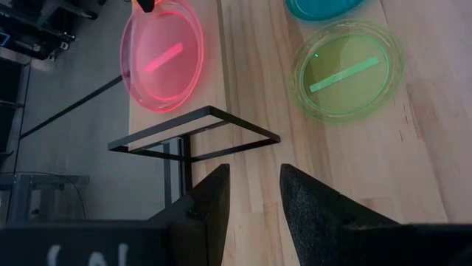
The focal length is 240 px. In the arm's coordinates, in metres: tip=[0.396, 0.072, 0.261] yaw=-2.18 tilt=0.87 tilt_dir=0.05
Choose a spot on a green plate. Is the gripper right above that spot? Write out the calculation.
Green plate: pixel (348, 73)
Spot straight below the gripper: (362, 198)
Gap right in the image ~ 0.008 m, ignoring height (the point only appears left of the landing spot because of the viewpoint)
Gap up in the image ~ 0.175 m
Image right, in the arm's axes = (cos(yaw), sin(yaw)) = (cos(-2.18), sin(-2.18)) = (-0.572, -0.820)
Image up, in the arm's axes = (-sin(yaw), cos(yaw)) = (0.820, -0.572)
Move = gap right * image right + gap up * image up = 0.008 * (-0.572, -0.820) + 0.175 * (0.820, -0.572) = (0.139, -0.107) m
Goal = tip + move = (0.396, 0.072) + (0.139, -0.107) = (0.535, -0.035) m
Length of the move = sqrt(0.139**2 + (-0.107)**2) = 0.175 m
Lined up (within 0.02 m)? 0.175 >= 0.02, so no
